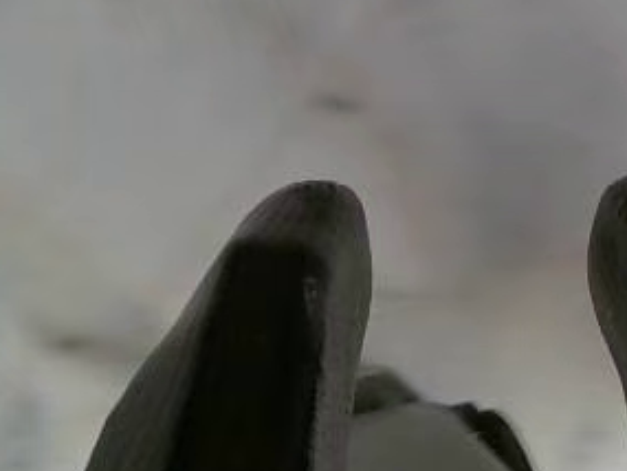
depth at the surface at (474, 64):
0.739 m.
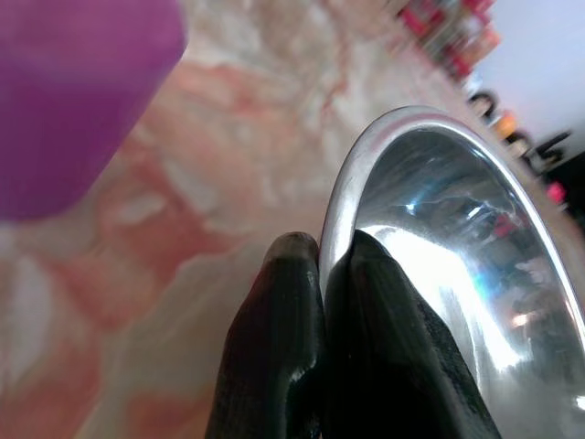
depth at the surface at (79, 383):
0.112 m.
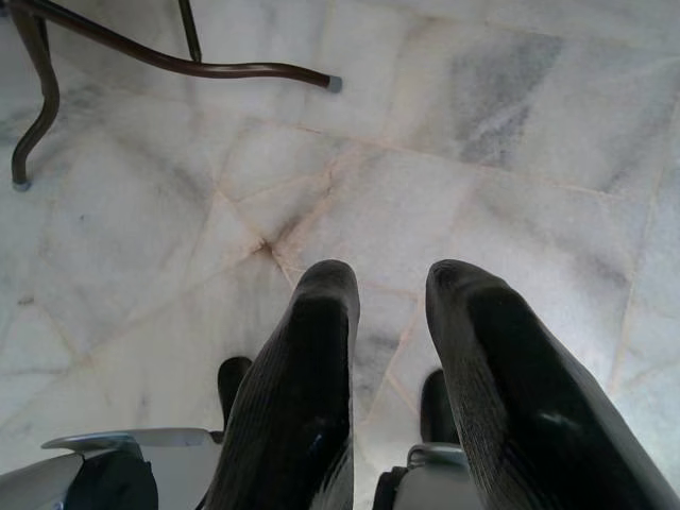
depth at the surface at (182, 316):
0.723 m.
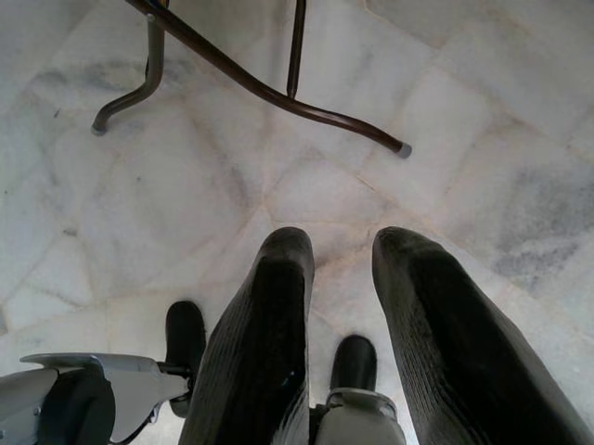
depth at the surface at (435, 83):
0.713 m.
